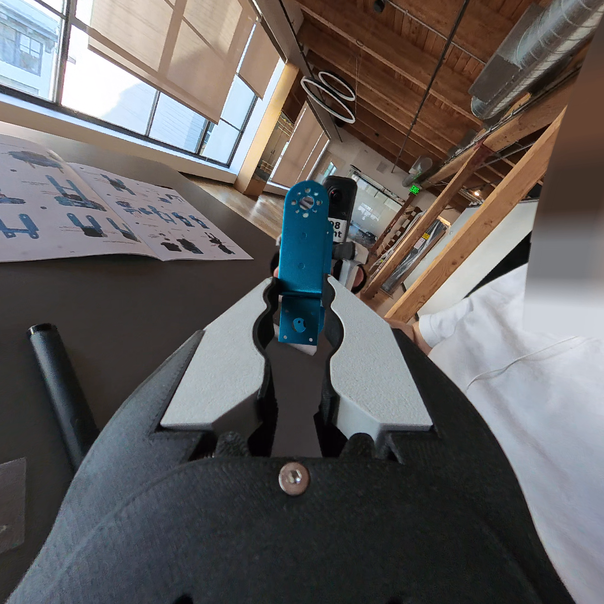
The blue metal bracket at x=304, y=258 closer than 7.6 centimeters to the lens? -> nope
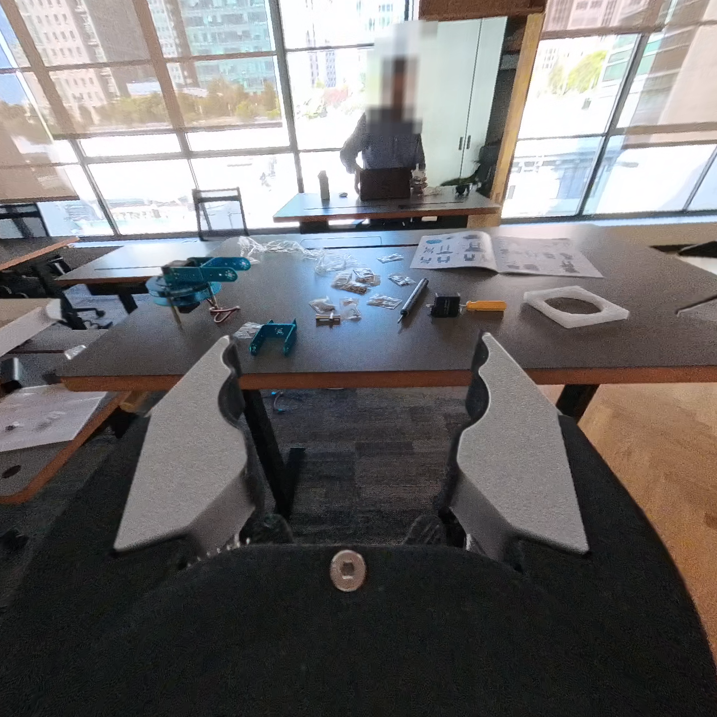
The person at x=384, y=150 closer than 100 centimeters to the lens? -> nope
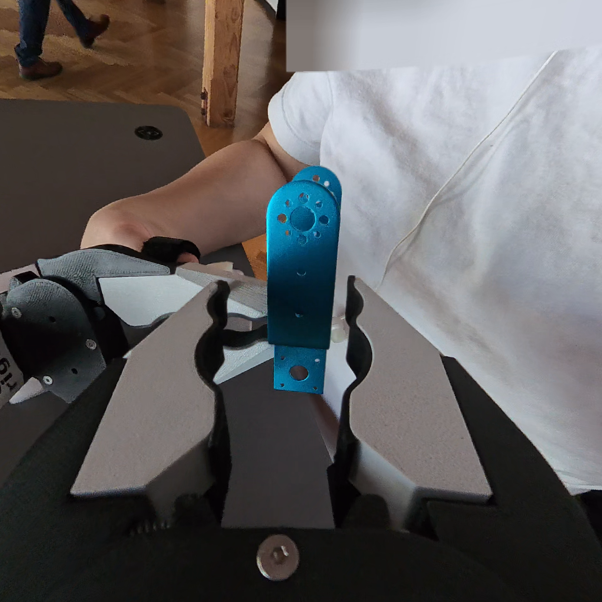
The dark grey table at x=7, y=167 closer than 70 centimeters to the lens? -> yep
